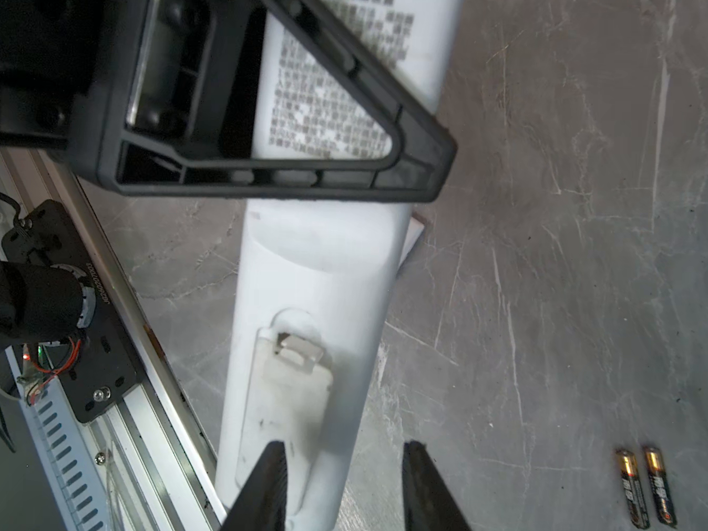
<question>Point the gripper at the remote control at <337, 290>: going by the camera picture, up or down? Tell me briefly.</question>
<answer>Up, as the camera sees it.</answer>
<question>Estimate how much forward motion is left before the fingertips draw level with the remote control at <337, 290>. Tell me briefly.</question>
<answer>That'd be 0.025 meters.</answer>
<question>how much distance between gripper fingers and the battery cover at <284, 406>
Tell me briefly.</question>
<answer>Around 0.024 meters, I'd say.</answer>
